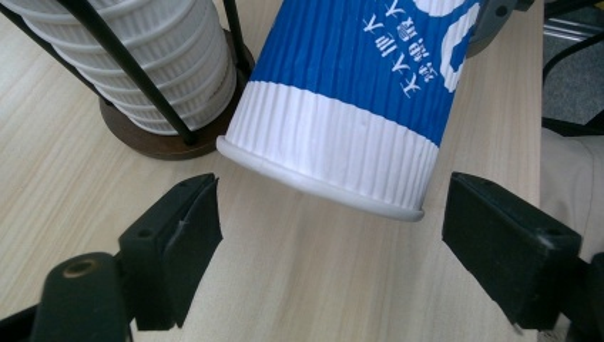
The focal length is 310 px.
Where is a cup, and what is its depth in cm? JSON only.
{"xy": [336, 128], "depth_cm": 7.5}
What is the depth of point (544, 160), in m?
0.282
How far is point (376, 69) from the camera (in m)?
0.078
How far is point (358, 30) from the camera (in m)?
0.078
